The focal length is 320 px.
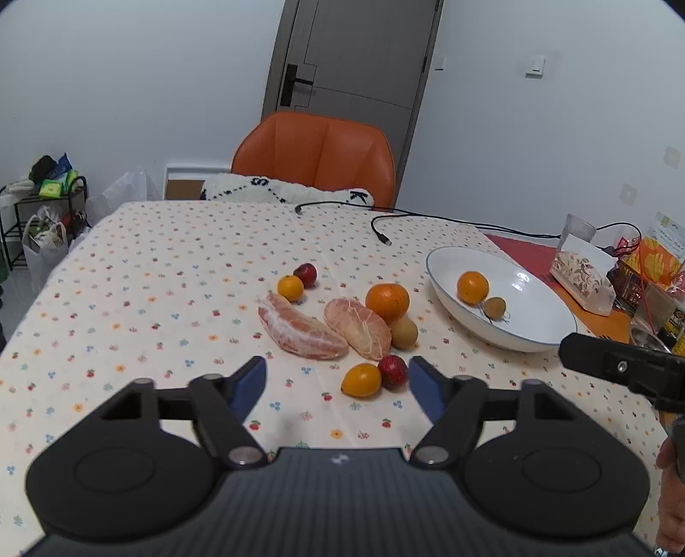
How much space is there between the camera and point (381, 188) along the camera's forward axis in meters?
0.849

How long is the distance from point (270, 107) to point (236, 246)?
1.402 metres

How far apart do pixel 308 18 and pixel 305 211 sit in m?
1.433

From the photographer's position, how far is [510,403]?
84 millimetres

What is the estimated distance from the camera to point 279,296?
0.288 m

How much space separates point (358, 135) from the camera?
880 mm

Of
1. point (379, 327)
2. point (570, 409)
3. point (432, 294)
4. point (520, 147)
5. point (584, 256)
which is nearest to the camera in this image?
point (570, 409)

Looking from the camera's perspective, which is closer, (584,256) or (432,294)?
(432,294)

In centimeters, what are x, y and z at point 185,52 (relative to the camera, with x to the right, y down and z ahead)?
(-78.2, -118.0, 114.5)

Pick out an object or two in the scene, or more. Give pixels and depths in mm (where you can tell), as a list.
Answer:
- grey door [360,56]: 1404 mm
- orange chair [315,157]: 909 mm
- clear glass [578,229]
- patterned tissue box [582,283]: 449 mm
- flowered tablecloth [150,279]: 286 mm
- cluttered black rack [43,206]

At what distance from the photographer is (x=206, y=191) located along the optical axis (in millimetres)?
788

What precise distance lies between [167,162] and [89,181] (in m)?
0.507

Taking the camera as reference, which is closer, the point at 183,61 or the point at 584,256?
the point at 584,256

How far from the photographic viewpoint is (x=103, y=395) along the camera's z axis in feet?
0.540

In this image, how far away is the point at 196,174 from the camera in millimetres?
1505

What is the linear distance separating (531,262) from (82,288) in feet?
2.457

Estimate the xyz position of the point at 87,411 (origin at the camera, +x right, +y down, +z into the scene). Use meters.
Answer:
(-0.168, 0.083, 0.149)

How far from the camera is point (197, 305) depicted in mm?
270
